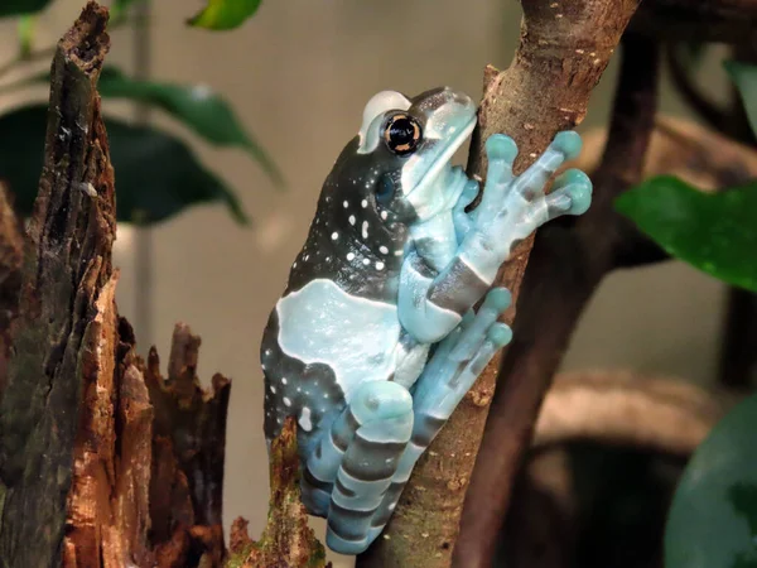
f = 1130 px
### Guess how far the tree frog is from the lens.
16.1 cm

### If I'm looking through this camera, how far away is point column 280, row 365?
16.5 cm

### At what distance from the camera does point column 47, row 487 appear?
16.3 cm

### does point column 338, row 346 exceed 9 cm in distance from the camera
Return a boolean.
True

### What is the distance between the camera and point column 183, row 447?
18.4 cm

